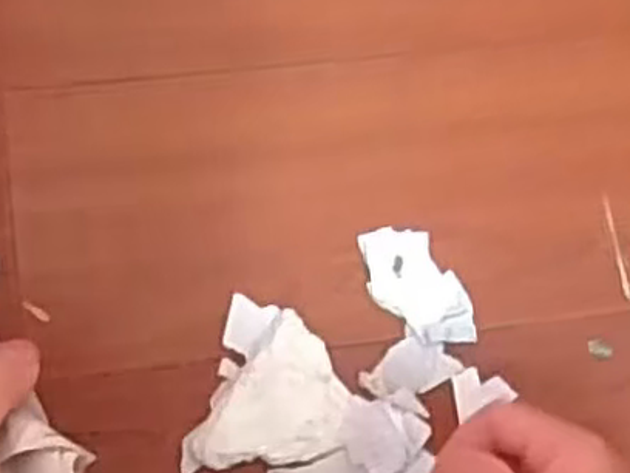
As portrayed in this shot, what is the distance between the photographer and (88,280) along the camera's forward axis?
1.466 feet

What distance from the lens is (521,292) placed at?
47.6 centimetres

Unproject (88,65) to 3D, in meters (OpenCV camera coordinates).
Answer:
(-0.103, -0.077, 0.465)

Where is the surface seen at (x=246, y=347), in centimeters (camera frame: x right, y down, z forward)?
(-3.0, 4.8, 45.2)

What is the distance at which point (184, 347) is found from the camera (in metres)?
0.450

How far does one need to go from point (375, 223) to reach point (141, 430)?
0.454 ft

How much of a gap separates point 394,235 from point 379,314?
3.6cm

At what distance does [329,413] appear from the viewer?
446 mm

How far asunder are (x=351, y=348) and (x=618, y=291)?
127 millimetres

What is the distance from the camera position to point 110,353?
0.440 meters

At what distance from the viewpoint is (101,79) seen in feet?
1.528

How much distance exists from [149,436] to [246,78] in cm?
16.8

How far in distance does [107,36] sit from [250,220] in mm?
107

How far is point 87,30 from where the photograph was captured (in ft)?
1.535

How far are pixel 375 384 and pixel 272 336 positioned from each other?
5.0 cm

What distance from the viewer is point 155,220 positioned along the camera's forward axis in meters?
0.461

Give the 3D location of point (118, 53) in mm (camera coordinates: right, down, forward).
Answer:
(-90, -84, 469)

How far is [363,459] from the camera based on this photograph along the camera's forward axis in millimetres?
444

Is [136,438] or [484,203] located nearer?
[136,438]
